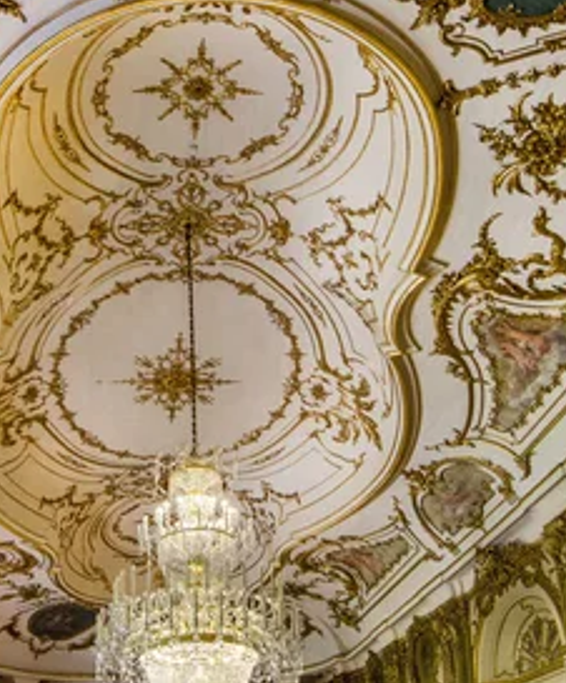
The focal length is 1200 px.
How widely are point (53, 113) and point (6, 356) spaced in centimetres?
451

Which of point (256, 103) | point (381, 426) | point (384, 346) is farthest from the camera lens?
point (381, 426)

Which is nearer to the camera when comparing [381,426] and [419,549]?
[381,426]

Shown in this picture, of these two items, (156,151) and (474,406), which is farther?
(474,406)

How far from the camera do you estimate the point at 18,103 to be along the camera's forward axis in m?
10.5

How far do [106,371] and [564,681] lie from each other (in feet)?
24.8

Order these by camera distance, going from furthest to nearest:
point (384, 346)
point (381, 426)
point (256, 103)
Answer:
point (381, 426)
point (384, 346)
point (256, 103)

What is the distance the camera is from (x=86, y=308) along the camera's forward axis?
14402 millimetres

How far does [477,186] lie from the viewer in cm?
1090

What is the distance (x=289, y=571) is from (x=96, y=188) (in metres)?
12.0

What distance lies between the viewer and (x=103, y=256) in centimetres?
1343

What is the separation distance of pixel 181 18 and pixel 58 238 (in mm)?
3505

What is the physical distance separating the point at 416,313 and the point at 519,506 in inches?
169

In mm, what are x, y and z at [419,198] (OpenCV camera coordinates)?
(1241, -1299, 11233)

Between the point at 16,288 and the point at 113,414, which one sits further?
the point at 113,414

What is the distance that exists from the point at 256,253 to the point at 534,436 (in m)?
4.01

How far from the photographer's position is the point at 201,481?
44.2 feet

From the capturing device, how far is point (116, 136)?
1154 cm

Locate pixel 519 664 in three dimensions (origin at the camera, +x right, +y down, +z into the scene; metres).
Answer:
(3.61, 4.94, 18.36)

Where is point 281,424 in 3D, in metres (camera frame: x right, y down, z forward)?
(-0.02, 1.20, 17.43)

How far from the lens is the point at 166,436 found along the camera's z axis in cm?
1810

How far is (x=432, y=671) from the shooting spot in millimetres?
20842

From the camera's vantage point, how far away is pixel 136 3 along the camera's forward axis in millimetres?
8977
